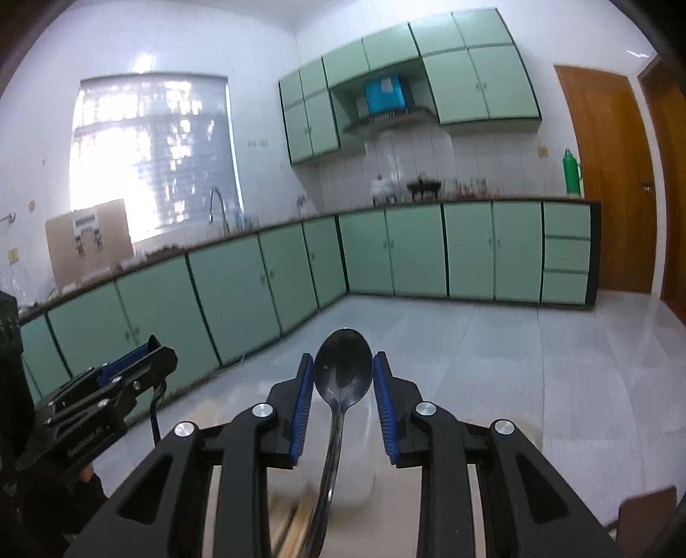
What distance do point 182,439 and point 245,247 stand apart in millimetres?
1601

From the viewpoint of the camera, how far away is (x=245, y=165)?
80.97 inches

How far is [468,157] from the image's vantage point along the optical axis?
1910mm

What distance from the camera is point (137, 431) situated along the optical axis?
92.3 cm

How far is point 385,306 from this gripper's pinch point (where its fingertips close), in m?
2.010

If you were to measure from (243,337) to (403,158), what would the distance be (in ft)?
6.872

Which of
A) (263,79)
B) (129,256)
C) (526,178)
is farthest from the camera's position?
(263,79)

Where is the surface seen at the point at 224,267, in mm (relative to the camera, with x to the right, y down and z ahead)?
(-694, -147, 1434)

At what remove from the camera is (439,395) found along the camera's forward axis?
3.392 feet

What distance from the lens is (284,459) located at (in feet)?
0.213

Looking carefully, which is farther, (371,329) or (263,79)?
(263,79)

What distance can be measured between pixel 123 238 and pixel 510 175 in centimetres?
283.5

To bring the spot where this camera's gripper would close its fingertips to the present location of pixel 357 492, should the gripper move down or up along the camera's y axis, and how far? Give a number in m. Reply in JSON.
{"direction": "down", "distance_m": 0.185}

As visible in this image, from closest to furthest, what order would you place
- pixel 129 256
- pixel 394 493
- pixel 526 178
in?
pixel 394 493
pixel 129 256
pixel 526 178

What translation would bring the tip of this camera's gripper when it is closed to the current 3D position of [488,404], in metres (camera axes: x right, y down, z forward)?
(0.602, 0.429, 0.769)

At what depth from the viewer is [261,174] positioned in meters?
2.217

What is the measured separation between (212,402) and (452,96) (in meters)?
2.185

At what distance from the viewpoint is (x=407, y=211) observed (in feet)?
6.214

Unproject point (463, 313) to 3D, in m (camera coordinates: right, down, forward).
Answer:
(0.854, 0.148, 1.737)

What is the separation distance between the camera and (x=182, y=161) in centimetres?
157.9

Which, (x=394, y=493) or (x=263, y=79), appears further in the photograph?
(x=263, y=79)

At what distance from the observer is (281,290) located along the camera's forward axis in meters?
1.786

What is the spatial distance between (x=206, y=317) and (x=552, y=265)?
2225 millimetres

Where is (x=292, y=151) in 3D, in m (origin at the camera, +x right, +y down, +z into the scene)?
(-0.520, -1.444, 2.404)

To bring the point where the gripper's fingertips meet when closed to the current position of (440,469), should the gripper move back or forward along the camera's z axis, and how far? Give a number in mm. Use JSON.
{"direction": "back", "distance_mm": 75}

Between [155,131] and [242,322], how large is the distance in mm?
1621

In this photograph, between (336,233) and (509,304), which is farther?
(336,233)
